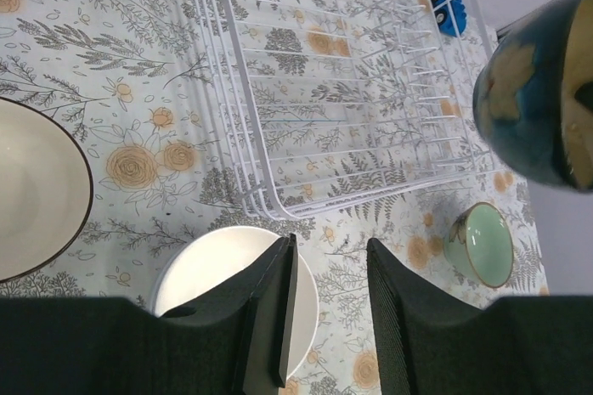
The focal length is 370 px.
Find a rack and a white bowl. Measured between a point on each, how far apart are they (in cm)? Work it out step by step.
Rack: at (349, 131), depth ≈ 47.9 cm
White bowl: at (31, 170), depth ≈ 27.2 cm
Offset in the image plane ≈ 25.6 cm
Depth offset = 47.9 − 27.2 = 20.7 cm
Total distance = √(offset in the image plane² + depth offset²) = √(25.6² + 20.7²) = 32.9 cm
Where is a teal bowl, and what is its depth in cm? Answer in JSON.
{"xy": [479, 241], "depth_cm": 55.1}
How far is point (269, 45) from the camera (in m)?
0.43
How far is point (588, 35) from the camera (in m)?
0.24
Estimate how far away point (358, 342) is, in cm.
41.9
